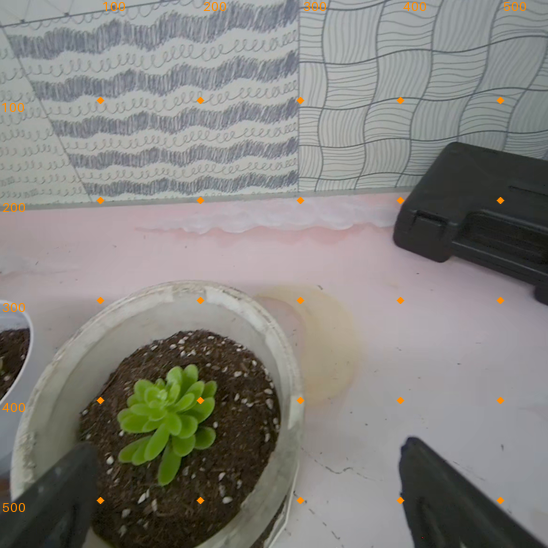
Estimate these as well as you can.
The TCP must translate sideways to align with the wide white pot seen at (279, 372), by 21mm to the right.
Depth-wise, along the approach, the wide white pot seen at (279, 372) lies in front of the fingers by 88mm.
